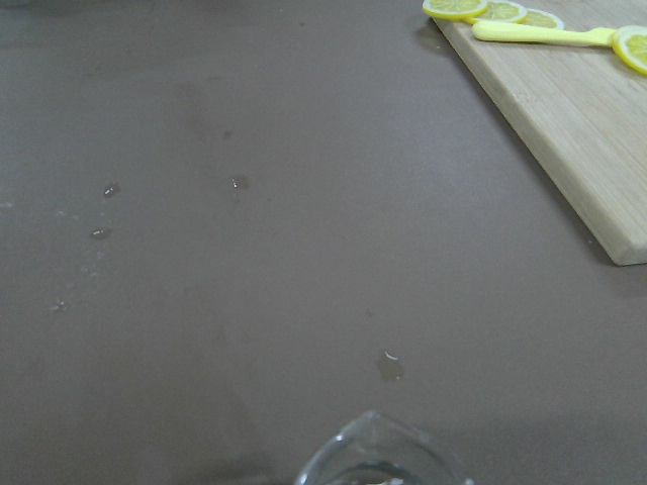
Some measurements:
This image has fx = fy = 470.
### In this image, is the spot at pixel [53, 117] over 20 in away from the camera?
No

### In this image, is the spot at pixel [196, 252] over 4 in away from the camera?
Yes

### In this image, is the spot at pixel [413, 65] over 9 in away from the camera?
Yes

